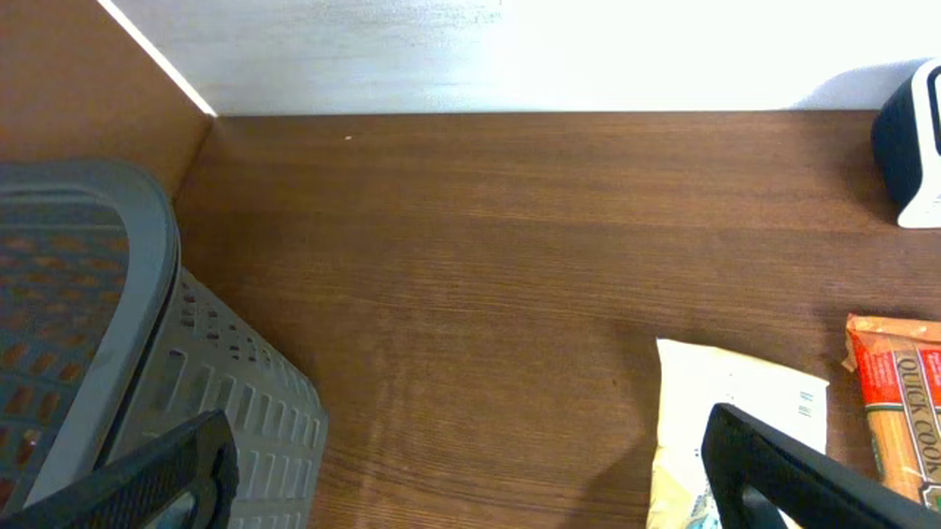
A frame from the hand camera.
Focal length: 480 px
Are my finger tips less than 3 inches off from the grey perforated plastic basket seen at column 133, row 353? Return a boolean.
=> false
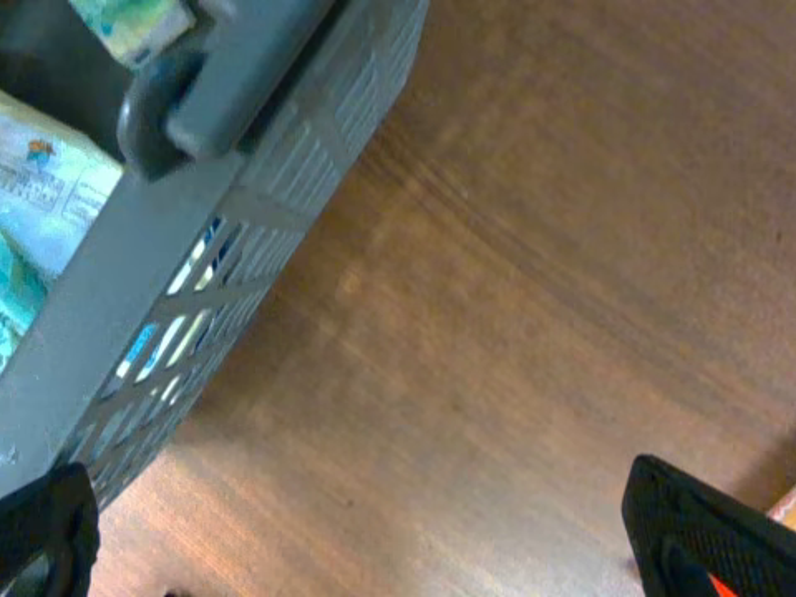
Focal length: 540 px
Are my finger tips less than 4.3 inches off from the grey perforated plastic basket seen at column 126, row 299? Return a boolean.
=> true
